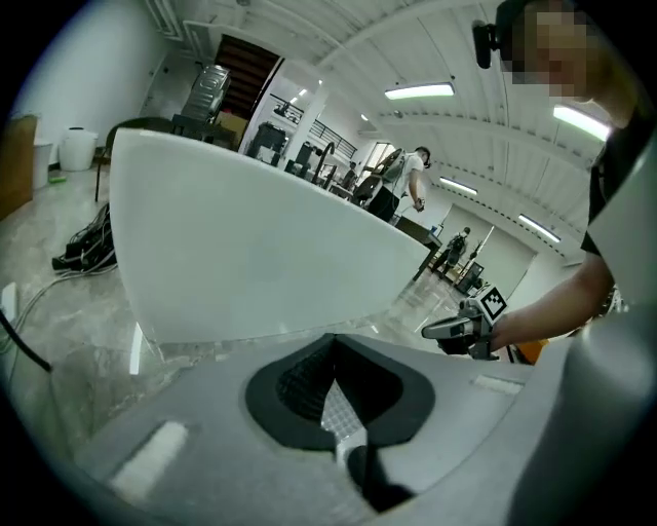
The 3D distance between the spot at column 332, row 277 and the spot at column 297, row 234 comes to 22.7 cm.
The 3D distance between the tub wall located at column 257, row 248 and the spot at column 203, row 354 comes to 43.1 cm.
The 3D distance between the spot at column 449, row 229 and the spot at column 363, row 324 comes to 487.9 cm.
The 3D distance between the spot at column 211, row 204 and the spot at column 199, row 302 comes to 26.4 cm.
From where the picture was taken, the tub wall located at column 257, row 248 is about 32.9 cm away.
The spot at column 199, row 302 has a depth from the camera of 32.8 cm.
